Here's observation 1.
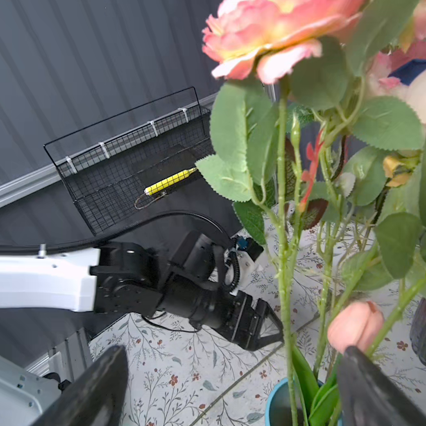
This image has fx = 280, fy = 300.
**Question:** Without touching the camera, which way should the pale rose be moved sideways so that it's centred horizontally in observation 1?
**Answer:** left

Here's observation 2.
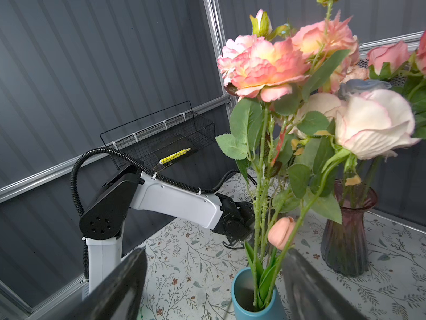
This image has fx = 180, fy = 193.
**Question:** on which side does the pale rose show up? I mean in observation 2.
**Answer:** right

